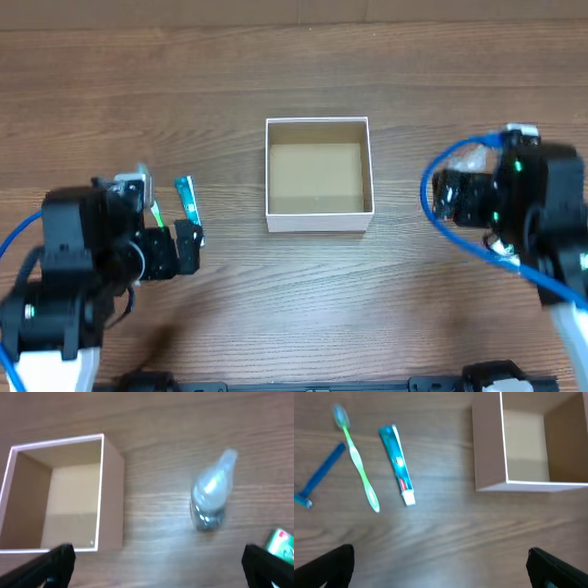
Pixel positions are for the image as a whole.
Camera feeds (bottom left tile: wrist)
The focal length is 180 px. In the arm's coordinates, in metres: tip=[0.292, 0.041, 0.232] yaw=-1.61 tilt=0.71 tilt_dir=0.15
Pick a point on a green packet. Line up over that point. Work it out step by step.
Green packet: pixel (289, 547)
Where the gripper would land: (177, 542)
Gap right in the picture: about 0.174 m
Gap up in the picture: about -0.005 m
Picture right, in the arm's axes = (cos(yaw), sin(yaw)) = (cos(-1.61), sin(-1.61)) = (-0.039, -0.999)
Picture up, in the arm's axes = (-sin(yaw), cos(yaw)) = (0.999, -0.039)
Move = gap right * picture right + gap up * picture up = 0.174 * (-0.039, -0.999) + (-0.005) * (0.999, -0.039) = (-0.012, -0.174) m
Target = tip + move = (0.292, 0.041) + (-0.012, -0.174) = (0.280, -0.133) m
Distance to move = sqrt((-0.012)^2 + (-0.174)^2) = 0.174 m
Lined up before the move (within 0.02 m)? 0.174 >= 0.02, so no
